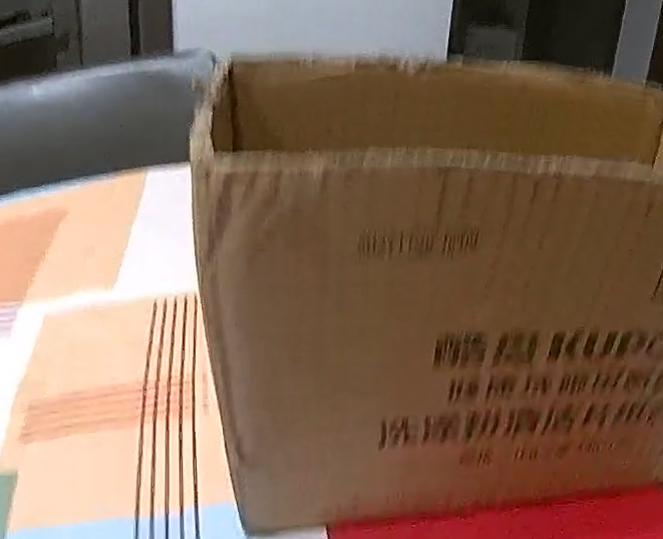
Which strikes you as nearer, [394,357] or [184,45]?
[394,357]

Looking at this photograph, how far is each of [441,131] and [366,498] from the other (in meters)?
0.177

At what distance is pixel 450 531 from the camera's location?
0.741 feet

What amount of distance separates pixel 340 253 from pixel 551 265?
0.198ft

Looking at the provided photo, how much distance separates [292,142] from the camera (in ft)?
0.961

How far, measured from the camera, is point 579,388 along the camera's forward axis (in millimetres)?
198

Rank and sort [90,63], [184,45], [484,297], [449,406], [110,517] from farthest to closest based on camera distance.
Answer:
[90,63]
[184,45]
[110,517]
[449,406]
[484,297]

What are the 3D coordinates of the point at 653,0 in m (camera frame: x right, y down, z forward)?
(1.211, -1.198, 2.123)

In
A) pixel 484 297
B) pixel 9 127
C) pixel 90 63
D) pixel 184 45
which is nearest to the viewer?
pixel 484 297

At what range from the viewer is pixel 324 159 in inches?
6.00

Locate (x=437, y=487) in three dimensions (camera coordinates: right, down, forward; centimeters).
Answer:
(4.0, 8.2, 21.9)

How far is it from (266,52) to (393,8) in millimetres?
286

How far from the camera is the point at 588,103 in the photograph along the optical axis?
293mm

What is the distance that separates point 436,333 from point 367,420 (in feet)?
0.128

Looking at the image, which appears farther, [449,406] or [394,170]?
[449,406]

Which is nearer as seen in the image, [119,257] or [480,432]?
[480,432]

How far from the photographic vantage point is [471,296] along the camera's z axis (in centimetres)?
17.4

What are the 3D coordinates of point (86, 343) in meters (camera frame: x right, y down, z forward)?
(-0.147, 0.036, 0.349)

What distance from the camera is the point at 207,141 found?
0.163 meters

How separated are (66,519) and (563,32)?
326.8 centimetres

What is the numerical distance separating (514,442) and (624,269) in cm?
7.8

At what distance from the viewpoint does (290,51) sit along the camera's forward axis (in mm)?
1305

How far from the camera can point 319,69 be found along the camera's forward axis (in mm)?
278
